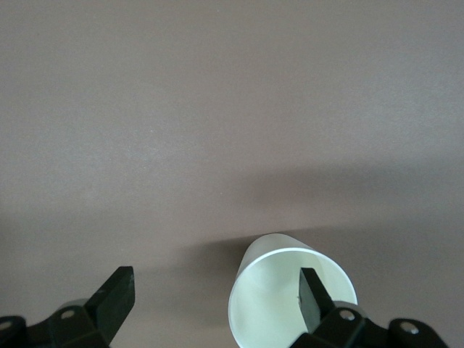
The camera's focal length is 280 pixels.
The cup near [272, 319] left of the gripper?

No.

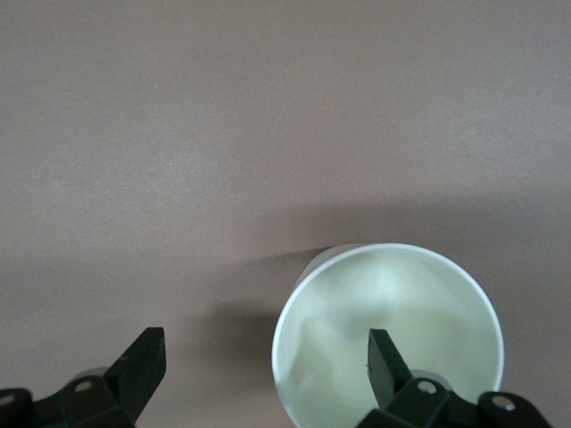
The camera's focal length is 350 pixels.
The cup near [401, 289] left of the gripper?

No.

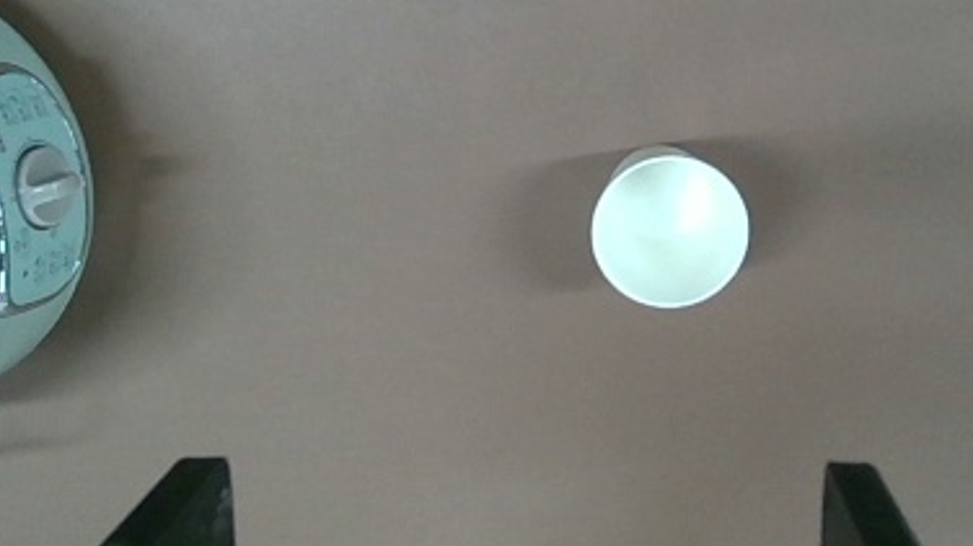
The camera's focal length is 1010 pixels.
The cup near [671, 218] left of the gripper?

No.

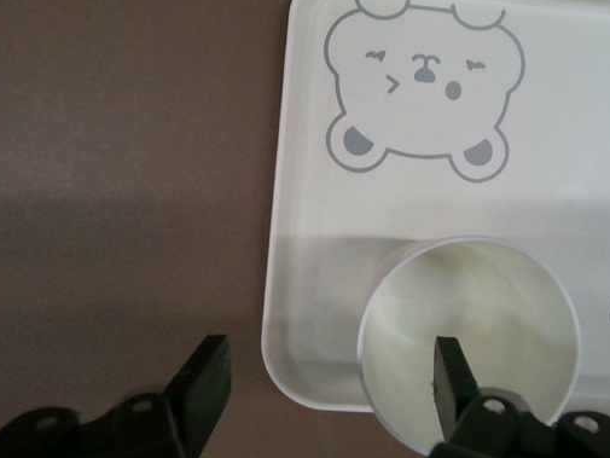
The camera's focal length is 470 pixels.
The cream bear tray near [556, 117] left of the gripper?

No.

